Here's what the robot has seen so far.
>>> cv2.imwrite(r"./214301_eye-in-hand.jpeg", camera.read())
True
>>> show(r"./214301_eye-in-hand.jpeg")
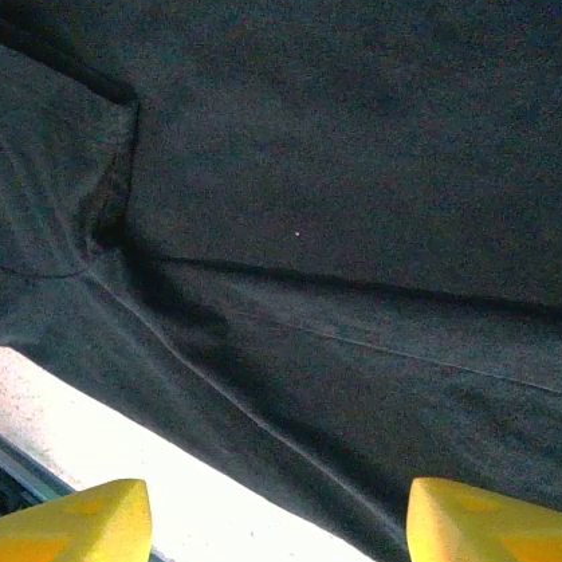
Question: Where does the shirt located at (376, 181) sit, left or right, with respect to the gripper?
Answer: right

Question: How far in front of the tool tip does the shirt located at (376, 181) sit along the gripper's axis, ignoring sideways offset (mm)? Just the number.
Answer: 136

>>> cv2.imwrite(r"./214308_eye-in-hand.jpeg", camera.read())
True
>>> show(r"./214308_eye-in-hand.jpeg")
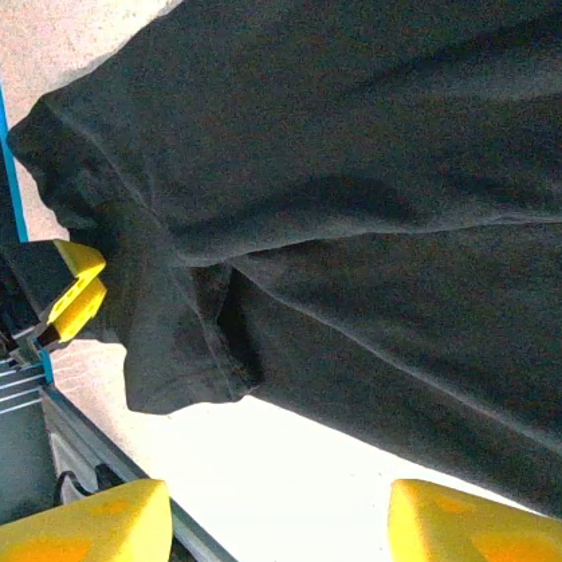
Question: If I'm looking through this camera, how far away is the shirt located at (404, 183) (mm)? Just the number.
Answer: 201

